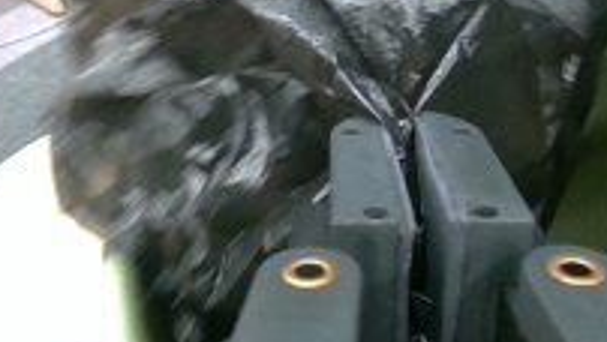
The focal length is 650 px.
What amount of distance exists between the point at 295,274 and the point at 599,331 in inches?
1.25

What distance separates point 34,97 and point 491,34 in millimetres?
1549

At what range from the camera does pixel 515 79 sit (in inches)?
5.12

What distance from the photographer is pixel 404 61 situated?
0.121 meters

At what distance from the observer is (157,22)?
0.140m

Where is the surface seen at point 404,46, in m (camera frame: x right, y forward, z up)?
(0.019, 0.122, 0.024)

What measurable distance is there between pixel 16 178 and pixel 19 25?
143.6 cm

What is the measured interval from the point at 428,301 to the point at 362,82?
45 millimetres

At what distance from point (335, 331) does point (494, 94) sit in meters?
0.081

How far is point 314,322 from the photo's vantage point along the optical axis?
0.213 ft

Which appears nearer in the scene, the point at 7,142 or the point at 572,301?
the point at 572,301

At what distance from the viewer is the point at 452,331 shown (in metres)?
0.084

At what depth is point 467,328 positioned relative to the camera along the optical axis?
83mm

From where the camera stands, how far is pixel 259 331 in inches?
2.53

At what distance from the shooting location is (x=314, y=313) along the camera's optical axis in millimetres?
66

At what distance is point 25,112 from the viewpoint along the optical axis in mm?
1496

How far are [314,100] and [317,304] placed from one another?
0.198 ft

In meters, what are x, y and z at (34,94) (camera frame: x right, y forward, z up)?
(-0.615, 1.537, 0.178)

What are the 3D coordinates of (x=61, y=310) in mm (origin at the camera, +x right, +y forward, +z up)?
(-136, 385, -78)
